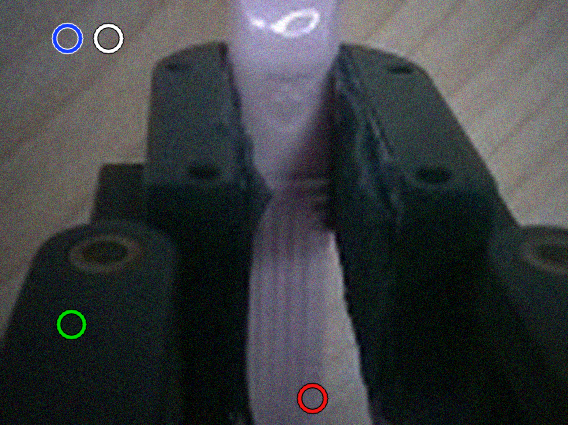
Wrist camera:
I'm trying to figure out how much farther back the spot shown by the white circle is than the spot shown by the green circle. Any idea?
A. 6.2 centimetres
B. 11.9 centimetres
A. 6.2 centimetres
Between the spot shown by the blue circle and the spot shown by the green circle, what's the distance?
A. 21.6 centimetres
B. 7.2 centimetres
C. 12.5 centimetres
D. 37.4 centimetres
B. 7.2 centimetres
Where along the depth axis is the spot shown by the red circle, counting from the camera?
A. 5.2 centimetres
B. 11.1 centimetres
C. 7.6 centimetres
B. 11.1 centimetres
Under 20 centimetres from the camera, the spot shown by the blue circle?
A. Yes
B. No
A. Yes
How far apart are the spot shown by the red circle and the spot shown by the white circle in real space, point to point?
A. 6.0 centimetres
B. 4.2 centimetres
A. 6.0 centimetres
